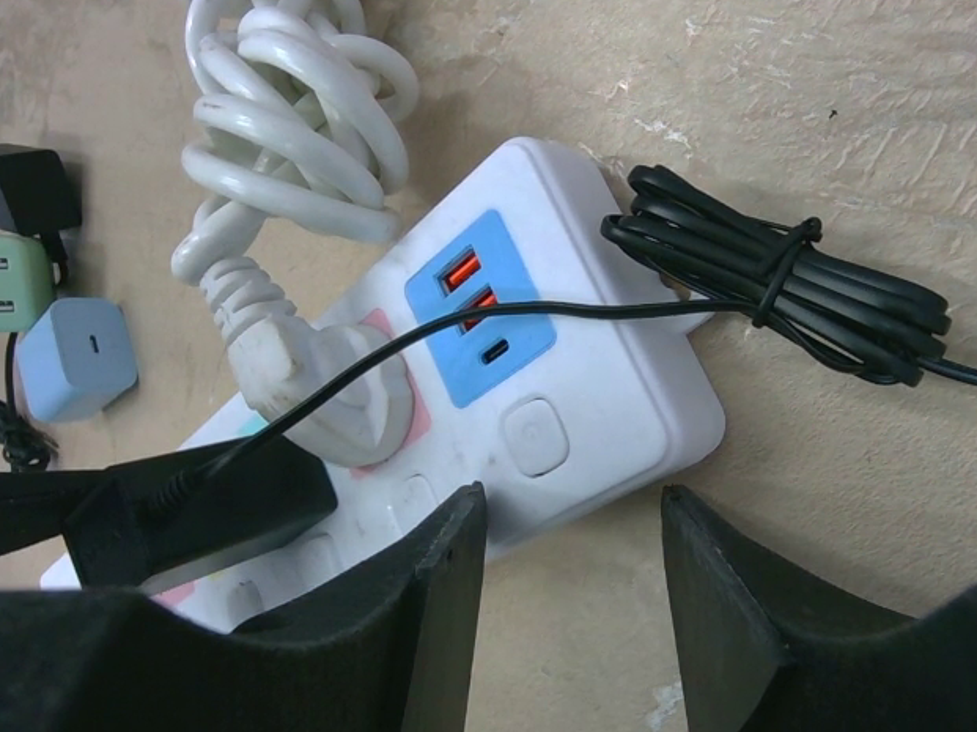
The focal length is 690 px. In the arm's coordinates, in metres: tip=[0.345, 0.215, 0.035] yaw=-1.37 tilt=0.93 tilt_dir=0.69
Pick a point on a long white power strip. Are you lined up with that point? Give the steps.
Long white power strip: pixel (565, 403)
Where the gripper would land if lowered straight down: (576, 487)
Error right in the picture ~ 0.002 m
Error up in the picture ~ 0.019 m
Picture right, in the arm's axes = (cos(yaw), sin(yaw)) = (cos(-1.37), sin(-1.37)) = (0.199, -0.980)
Picture up, in the arm's axes = (-sin(yaw), cos(yaw)) = (0.980, 0.199)
Move = error right * picture right + error up * picture up = 0.002 * (0.199, -0.980) + 0.019 * (0.980, 0.199) = (0.019, 0.002) m
New position = tip + move = (0.345, 0.215) + (0.019, 0.002) = (0.364, 0.217) m
Distance to move = sqrt(0.019**2 + 0.002**2) = 0.019 m
Lined up (within 0.02 m)? 0.019 < 0.02, so yes
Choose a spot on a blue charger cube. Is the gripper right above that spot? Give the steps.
Blue charger cube: pixel (74, 350)
Where the gripper would land if lowered straight down: (576, 487)
Error right in the picture ~ -0.247 m
Error up in the picture ~ 0.030 m
Picture right, in the arm's axes = (cos(yaw), sin(yaw)) = (cos(-1.37), sin(-1.37)) = (0.199, -0.980)
Picture up, in the arm's axes = (-sin(yaw), cos(yaw)) = (0.980, 0.199)
Move = error right * picture right + error up * picture up = -0.247 * (0.199, -0.980) + 0.030 * (0.980, 0.199) = (-0.020, 0.248) m
New position = tip + move = (0.345, 0.215) + (-0.020, 0.248) = (0.325, 0.463) m
Distance to move = sqrt((-0.020)**2 + 0.248**2) = 0.249 m
Lined up (within 0.02 m)? 0.249 >= 0.02, so no
